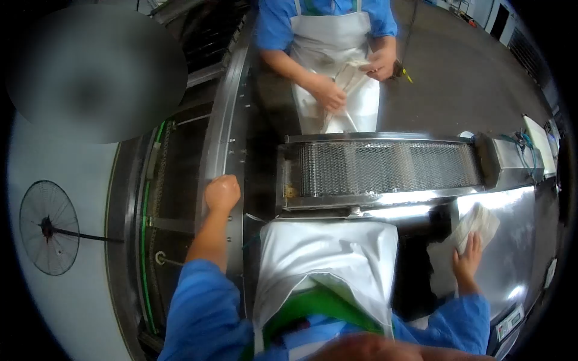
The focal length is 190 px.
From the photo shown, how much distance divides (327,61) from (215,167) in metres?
0.518

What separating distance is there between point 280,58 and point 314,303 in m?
0.677

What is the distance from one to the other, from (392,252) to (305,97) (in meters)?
0.629

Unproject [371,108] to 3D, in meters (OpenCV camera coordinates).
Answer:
(0.323, -0.281, 0.632)

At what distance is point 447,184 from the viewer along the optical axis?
15.96 inches

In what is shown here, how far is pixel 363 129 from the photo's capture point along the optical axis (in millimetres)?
644

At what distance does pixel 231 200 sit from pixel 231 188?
0.106 feet

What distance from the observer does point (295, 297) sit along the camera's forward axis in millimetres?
297

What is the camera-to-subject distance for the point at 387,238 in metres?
0.528

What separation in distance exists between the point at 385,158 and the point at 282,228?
1.308ft

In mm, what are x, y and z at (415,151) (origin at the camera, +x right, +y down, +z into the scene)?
(383, -89, 455)

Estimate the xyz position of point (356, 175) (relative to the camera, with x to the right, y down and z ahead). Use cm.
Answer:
(18.3, -1.4, 47.6)

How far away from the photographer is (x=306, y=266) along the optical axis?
19.62 inches

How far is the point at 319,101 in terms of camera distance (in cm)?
53.2

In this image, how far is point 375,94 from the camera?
615 mm

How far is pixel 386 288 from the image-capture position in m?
0.407

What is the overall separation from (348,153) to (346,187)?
0.100 m

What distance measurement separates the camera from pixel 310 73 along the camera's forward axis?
482 millimetres
